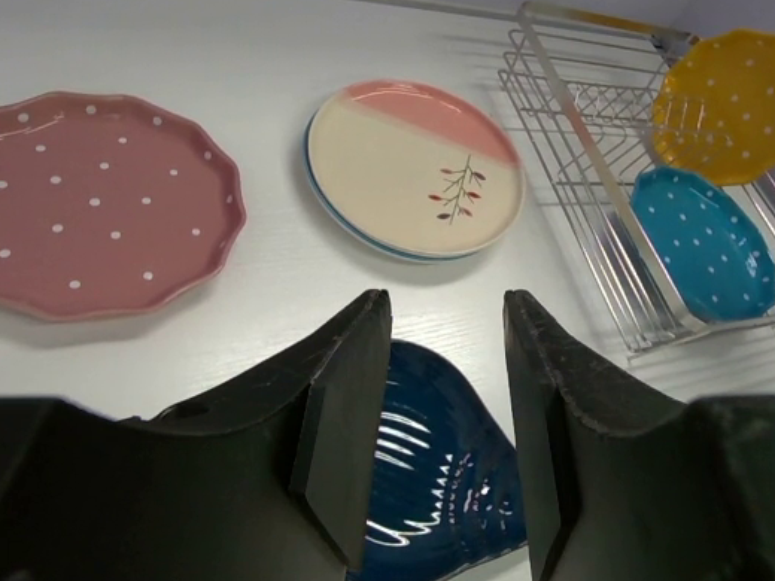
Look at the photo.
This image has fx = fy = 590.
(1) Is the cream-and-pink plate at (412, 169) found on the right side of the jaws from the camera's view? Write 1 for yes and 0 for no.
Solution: 0
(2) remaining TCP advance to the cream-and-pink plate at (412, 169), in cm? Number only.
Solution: 30.7
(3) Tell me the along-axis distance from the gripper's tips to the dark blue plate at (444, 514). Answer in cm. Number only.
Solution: 1.4
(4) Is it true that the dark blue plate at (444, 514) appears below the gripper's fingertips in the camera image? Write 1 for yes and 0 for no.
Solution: 1
